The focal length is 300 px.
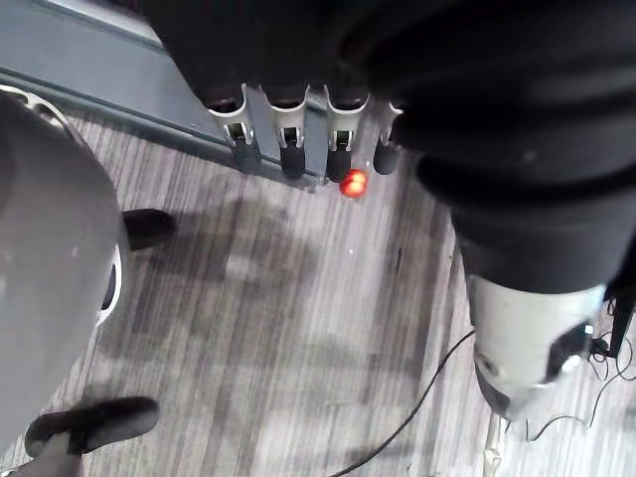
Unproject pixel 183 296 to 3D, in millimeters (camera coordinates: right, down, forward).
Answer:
(-274, 94, 575)

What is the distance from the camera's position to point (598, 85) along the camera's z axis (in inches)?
1.85

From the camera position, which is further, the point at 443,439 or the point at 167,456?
the point at 443,439

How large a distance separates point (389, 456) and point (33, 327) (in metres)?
0.810

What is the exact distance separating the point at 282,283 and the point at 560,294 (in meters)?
0.591

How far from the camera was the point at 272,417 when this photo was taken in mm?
634

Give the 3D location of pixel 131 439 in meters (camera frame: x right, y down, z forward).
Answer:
(-0.356, 0.350, 0.548)

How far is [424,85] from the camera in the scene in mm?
60

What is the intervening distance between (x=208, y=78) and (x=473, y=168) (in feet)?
0.256

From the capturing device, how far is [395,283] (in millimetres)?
735

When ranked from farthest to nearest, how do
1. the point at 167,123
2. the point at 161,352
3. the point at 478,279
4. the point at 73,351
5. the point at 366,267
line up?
the point at 366,267 > the point at 161,352 > the point at 167,123 > the point at 73,351 > the point at 478,279

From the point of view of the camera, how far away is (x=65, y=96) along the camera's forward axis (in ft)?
1.322

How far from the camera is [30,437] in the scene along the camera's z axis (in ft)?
1.575

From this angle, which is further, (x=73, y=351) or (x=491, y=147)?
(x=73, y=351)

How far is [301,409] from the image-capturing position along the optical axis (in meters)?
0.655

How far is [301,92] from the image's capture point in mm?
127

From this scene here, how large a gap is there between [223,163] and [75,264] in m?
0.449

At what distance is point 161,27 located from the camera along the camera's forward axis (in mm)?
77

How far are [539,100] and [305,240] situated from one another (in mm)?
614

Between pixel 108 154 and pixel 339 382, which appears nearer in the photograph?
pixel 108 154

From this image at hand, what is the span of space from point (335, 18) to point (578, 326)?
0.328ft

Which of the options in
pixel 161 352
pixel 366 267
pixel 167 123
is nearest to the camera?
pixel 167 123

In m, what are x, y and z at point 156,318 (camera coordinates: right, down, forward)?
(-0.314, 0.131, 0.556)
